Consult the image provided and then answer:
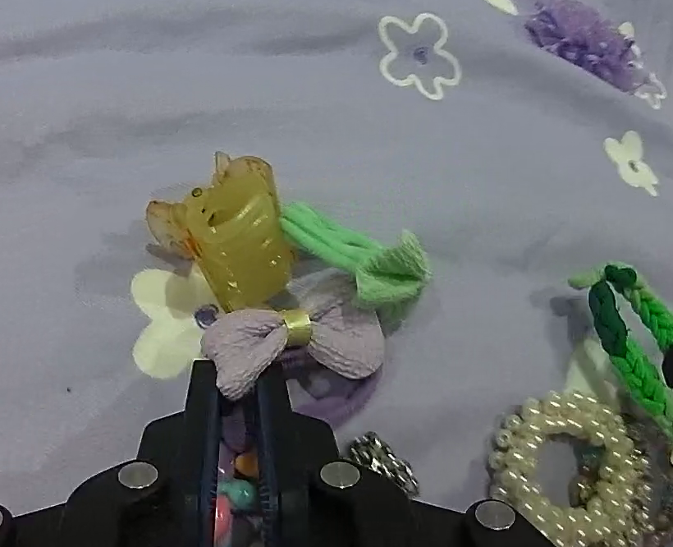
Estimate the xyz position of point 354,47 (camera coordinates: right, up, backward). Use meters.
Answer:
(0.010, 0.092, -0.193)

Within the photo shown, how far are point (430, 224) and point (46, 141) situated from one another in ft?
0.431

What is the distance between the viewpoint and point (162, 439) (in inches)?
3.48

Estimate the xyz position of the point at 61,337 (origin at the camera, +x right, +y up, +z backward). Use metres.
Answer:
(-0.072, -0.018, -0.120)

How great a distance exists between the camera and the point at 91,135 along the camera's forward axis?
0.470ft

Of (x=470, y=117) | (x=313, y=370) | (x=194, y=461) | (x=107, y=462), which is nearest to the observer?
(x=194, y=461)

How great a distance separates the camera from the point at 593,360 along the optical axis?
0.590ft

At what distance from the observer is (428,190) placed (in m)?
0.180

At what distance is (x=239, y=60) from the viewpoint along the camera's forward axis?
0.561ft

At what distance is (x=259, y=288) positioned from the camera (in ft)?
0.424

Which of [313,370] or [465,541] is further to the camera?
[313,370]

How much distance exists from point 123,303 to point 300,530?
85mm

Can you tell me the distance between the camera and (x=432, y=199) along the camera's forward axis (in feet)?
0.588

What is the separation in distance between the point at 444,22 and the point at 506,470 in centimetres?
18.5

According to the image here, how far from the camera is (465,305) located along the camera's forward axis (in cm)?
16.7

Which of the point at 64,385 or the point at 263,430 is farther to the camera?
the point at 64,385

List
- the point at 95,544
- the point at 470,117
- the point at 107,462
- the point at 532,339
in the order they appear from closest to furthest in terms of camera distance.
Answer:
the point at 95,544
the point at 107,462
the point at 532,339
the point at 470,117

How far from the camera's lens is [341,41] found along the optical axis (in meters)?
0.192

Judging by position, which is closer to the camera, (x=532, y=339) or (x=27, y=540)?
(x=27, y=540)

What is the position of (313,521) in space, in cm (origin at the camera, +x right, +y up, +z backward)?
(-0.2, -4.0, -7.5)

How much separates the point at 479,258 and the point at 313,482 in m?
0.118

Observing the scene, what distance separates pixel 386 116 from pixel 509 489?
138 millimetres

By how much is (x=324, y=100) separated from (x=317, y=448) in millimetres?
129
